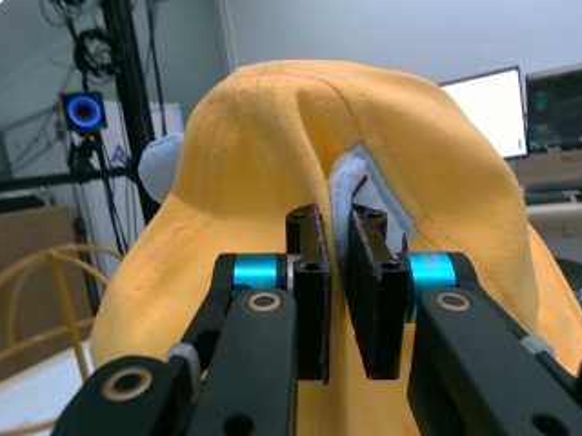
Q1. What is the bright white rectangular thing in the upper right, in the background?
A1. It is a monitor with a bright white screen.

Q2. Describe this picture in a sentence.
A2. A black two-fingered robot gripper is in front of a large piece of yellow-orange fabric with light blue parts, in a room with monitors, cables and a pale wall behind.

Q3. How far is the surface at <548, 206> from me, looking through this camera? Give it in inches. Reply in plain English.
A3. 53.7 in or so.

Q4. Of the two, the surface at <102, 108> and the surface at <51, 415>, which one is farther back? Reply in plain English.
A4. The more distant is the surface at <102, 108>.

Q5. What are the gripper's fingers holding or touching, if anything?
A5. The fingers appear to be pinching part of a yellow-orange fabric item, near a light blue section of it.

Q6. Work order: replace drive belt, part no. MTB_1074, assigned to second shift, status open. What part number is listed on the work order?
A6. MTB_1074

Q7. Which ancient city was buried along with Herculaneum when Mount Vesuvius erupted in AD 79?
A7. The Roman city of Pompeii was buried in that eruption.

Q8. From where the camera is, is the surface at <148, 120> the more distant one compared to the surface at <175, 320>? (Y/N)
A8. Y

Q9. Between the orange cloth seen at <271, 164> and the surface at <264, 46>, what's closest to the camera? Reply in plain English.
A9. The orange cloth seen at <271, 164> is closer.

